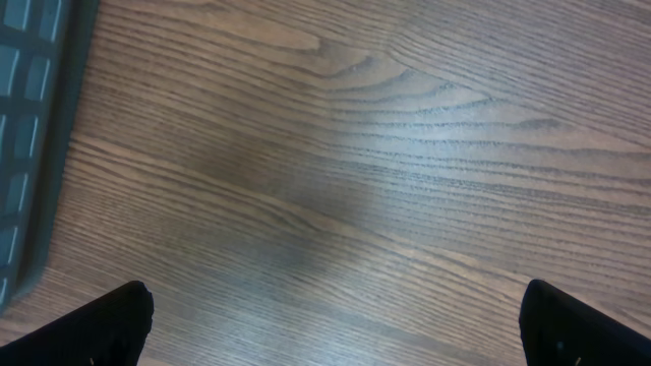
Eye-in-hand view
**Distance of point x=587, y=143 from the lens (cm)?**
25 centimeters

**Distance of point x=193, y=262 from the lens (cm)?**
26 centimeters

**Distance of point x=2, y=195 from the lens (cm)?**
20 centimeters

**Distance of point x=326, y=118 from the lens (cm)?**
25 centimeters

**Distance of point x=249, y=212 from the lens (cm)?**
26 centimeters

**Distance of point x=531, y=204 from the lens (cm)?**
25 centimeters

